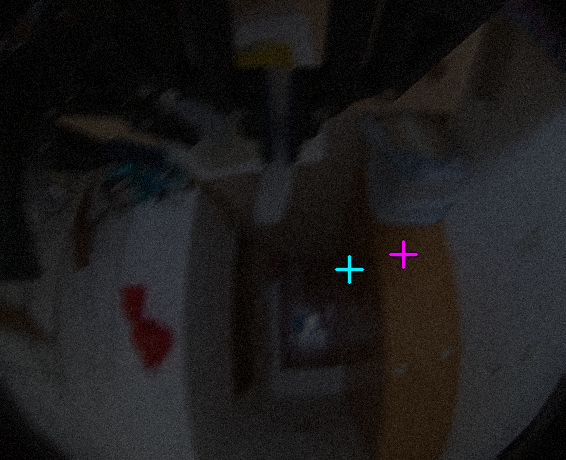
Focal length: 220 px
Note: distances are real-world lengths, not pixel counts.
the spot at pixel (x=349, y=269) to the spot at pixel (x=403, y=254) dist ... 1.17 m
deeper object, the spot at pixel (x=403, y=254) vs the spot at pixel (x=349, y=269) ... the spot at pixel (x=349, y=269)
